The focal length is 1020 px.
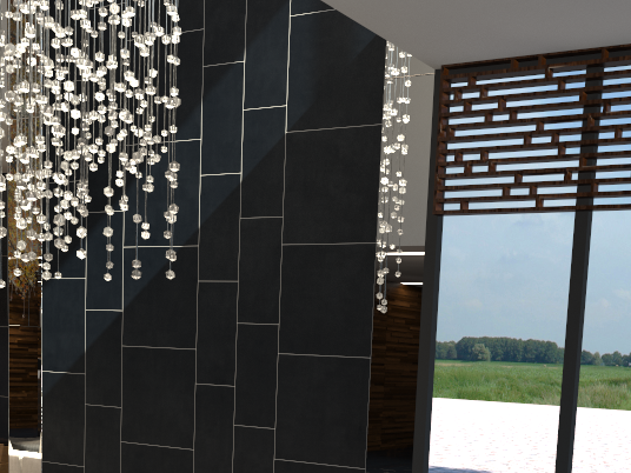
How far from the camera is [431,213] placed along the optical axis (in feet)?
16.2

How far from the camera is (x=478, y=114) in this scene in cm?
484

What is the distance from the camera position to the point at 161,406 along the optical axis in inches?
228

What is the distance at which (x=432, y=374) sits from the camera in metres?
4.87

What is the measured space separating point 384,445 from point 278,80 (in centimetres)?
194

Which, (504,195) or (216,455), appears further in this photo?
(216,455)

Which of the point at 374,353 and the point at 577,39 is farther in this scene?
the point at 374,353

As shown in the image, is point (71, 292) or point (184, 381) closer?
point (184, 381)

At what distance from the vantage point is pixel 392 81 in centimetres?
522

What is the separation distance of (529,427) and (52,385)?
10.2 ft

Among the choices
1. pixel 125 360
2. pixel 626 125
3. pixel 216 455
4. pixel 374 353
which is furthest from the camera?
pixel 125 360

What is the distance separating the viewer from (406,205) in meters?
5.09

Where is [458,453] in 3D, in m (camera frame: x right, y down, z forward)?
(0.68, 1.01, 4.75)

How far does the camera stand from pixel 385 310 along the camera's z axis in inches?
200

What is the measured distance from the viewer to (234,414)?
18.1 feet

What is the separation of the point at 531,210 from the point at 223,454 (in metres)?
2.15

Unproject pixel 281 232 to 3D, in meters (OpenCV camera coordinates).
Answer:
(-0.17, -0.01, 5.47)

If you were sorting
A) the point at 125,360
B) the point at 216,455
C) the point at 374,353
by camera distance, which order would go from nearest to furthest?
the point at 374,353, the point at 216,455, the point at 125,360

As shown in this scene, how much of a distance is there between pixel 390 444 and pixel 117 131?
8.11ft

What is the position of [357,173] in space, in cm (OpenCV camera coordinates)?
(21, -29, 526)

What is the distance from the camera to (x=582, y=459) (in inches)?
174

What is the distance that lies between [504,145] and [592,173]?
0.47 m

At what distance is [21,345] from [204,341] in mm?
1450
